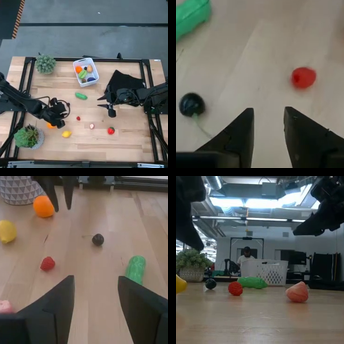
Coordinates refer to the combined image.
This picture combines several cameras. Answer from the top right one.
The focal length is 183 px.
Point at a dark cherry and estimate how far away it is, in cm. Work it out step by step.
Position in the image: (191, 104)
Edges: (178, 104), (204, 104)
Span in pixels = 204 - 178 = 26 px
Real span ≈ 2.3 cm
Distance = focal length · real span / span in pixels = 183 · 2.3 / 26 = 16.2 cm
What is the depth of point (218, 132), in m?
0.181
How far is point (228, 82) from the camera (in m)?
0.200
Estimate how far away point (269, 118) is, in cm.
18.8
